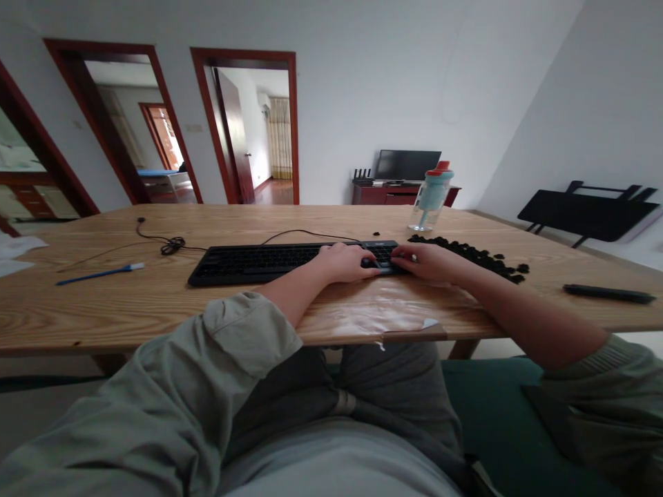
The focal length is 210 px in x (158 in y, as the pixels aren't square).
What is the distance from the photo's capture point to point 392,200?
2.45 meters

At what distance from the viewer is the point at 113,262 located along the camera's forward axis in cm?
39.8

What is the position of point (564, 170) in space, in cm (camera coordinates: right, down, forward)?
(204.9, -91.6, 199.6)

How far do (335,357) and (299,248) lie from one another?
1.372 ft

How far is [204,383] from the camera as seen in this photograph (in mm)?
177

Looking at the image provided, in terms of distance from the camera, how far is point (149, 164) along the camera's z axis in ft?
16.20

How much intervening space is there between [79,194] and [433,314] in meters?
3.20

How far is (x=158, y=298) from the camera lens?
1.038 feet

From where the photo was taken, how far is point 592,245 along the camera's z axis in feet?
6.54

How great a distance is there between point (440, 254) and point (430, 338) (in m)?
0.16

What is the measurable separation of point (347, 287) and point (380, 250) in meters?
0.16

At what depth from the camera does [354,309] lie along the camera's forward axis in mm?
320

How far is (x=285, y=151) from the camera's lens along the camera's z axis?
587.5 cm

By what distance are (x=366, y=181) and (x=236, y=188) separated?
165.4 centimetres

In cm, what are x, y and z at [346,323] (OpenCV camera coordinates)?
(2.0, 13.3, 29.4)

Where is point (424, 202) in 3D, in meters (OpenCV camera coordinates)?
(0.258, -0.171, 0.608)

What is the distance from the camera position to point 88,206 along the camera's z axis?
2.00m
